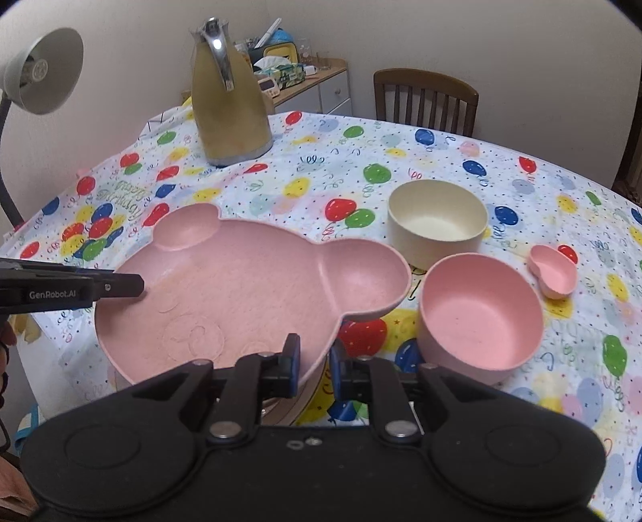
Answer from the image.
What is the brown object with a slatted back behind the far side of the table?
A wooden chair
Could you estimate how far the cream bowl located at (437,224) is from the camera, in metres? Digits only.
0.346
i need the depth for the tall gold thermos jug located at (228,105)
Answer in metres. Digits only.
0.444
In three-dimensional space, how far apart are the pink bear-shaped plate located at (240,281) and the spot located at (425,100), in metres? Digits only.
1.184
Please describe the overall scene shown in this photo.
A table covered with a white cloth printed with colourful balloons holds several pieces of pink and cream tableware and a gold jug. A black gripper reaches in from the bottom edge, and another black robotic arm part enters from the left. A brown wooden chair, a lamp and a cabinet with assorted items stand around the table against plain walls.
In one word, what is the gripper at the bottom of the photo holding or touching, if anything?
Plate
